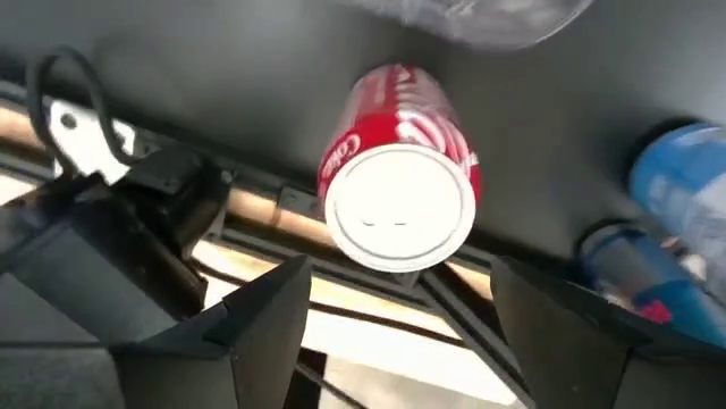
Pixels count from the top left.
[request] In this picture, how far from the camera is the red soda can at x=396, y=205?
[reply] 0.145 meters
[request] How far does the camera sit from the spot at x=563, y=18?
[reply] 0.215 meters
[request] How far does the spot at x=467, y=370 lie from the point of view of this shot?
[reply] 0.375 meters
